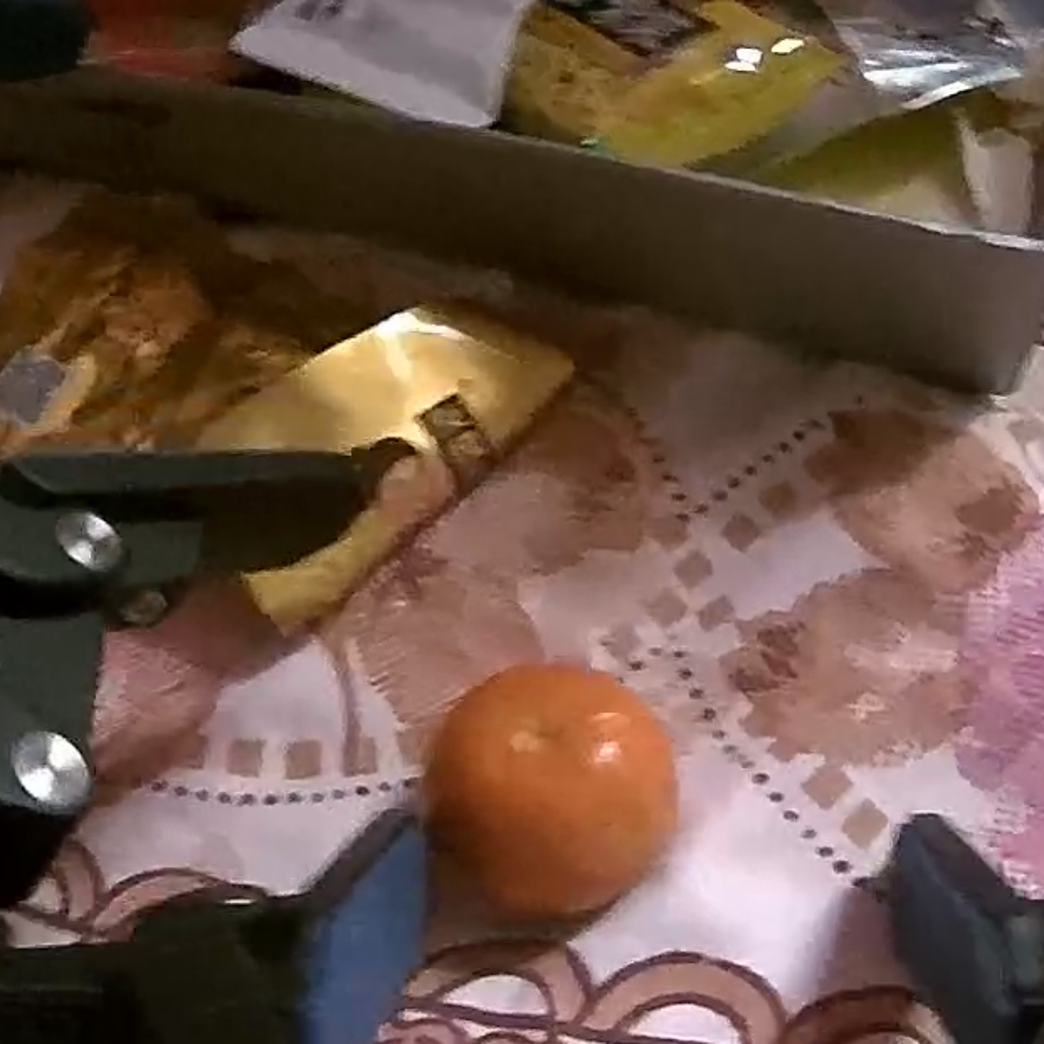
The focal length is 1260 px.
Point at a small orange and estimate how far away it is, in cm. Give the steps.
Position in the image: (548, 780)
Opposite edges: (466, 693), (640, 880)
Span in pixels = √((640 − 466)² + (880 − 693)²) = 255 px
Physical span ≈ 3.3 cm
Depth = focal length × physical span / span in pixels = 1260 × 3.3 / 255 = 16.3 cm
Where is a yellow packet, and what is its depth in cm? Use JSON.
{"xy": [446, 387], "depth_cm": 19.4}
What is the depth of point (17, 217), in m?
0.23
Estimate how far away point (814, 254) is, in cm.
19.2
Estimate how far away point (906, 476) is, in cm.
19.6
